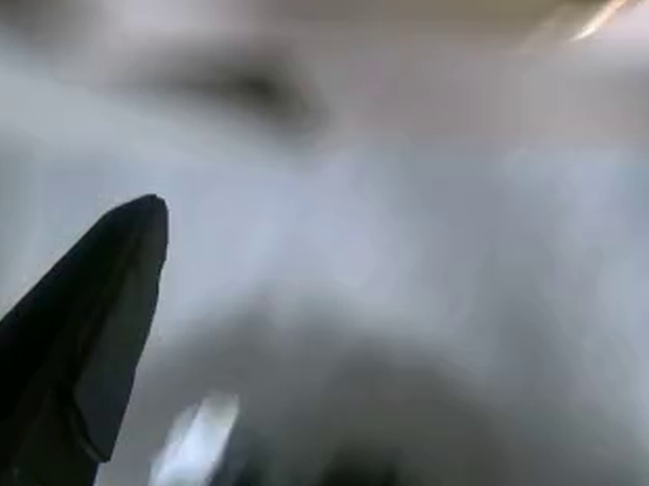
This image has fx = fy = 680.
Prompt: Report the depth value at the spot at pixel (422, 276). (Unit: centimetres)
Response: 68.9 cm from the camera.

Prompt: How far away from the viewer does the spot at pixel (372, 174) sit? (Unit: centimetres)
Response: The depth is 70.7 cm.

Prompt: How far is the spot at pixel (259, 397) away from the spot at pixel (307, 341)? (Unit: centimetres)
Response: Close to 8.7 cm.

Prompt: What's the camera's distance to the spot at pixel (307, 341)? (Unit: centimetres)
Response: 73.8 cm or so.

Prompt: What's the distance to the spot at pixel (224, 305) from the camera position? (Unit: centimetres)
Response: The depth is 77.4 cm.

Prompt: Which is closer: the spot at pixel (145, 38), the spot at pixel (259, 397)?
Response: The spot at pixel (145, 38).

